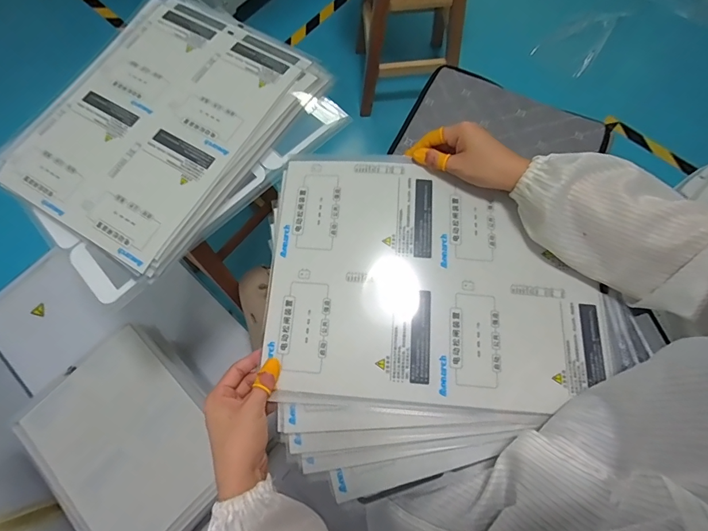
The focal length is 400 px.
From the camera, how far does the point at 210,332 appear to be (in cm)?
108.8

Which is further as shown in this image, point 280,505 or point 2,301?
point 2,301

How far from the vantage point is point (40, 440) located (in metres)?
0.79

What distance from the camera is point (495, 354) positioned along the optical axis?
1.420ft

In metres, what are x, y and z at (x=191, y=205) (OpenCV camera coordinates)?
(-0.216, -0.081, 0.524)

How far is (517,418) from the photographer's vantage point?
0.42 m

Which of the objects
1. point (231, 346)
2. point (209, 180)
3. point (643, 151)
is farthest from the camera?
point (643, 151)

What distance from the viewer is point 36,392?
108.6cm

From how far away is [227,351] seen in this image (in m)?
1.10

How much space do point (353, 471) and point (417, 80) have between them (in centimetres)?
112.8

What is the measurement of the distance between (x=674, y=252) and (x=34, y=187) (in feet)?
2.52

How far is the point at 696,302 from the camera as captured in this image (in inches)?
15.67

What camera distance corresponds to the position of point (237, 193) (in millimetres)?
543

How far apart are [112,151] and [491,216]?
1.699 ft

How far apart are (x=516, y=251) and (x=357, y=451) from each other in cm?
28.2

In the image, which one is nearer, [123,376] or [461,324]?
[461,324]

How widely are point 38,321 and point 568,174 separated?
137.2 cm

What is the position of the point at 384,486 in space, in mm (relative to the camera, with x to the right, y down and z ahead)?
(30, 222, 411)

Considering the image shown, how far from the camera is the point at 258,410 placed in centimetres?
40.1

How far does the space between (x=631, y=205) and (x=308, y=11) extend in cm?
158.8

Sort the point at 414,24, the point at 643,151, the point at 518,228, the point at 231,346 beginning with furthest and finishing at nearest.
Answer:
the point at 414,24 → the point at 643,151 → the point at 231,346 → the point at 518,228

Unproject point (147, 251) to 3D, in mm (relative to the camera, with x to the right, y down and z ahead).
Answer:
(-263, -19, 504)
